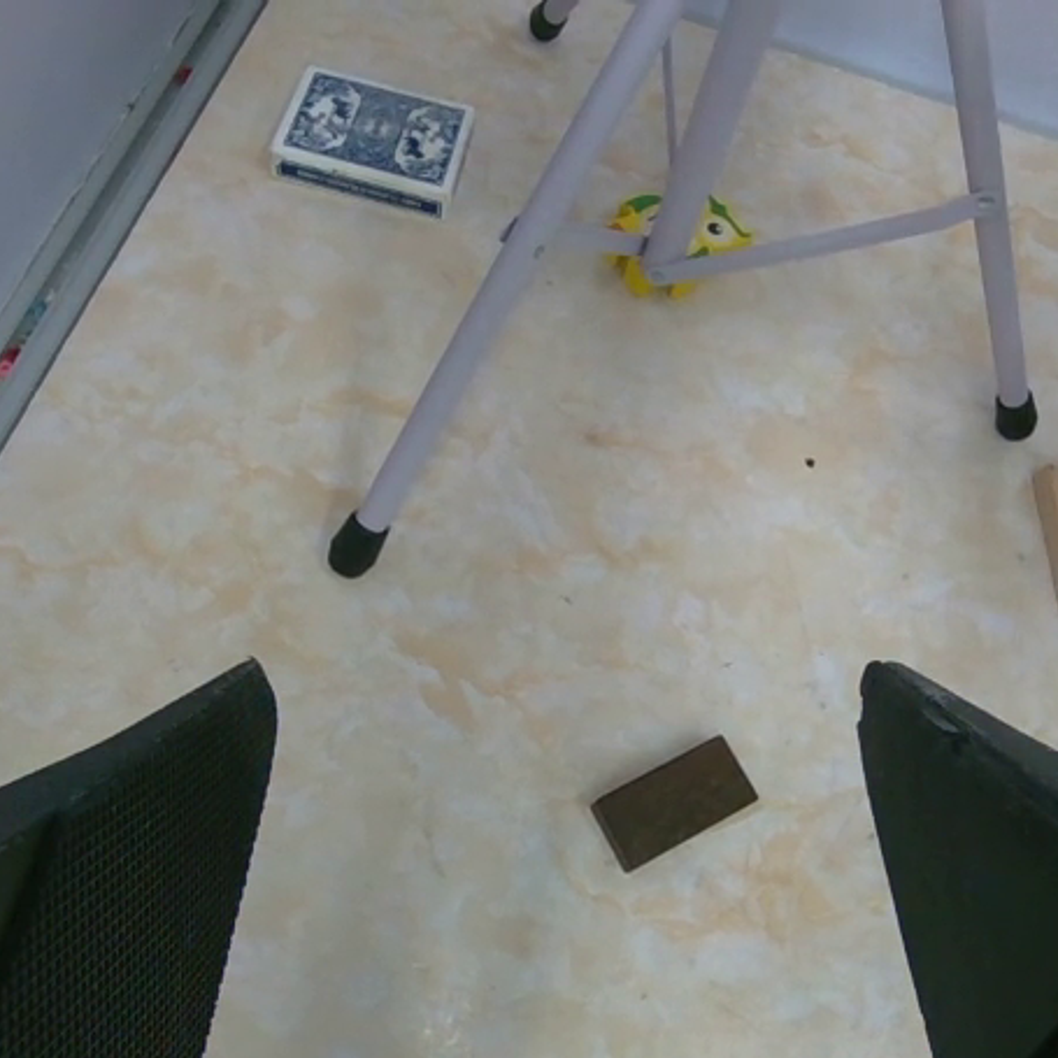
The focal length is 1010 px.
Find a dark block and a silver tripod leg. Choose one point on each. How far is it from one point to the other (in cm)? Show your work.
Dark block: at (691, 791), depth ≈ 39.6 cm
Silver tripod leg: at (622, 75), depth ≈ 31.1 cm
Difference in the image plane ≈ 24.4 cm
Depth difference = 39.6 - 31.1 = 8.5 cm
Straight-line distance = sqrt(difference in the image plane^2 + depth difference^2) = sqrt(24.4^2 + 8.5^2) = 25.8 cm
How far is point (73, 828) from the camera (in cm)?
8.8
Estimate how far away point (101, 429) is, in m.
0.433
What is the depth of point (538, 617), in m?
0.430
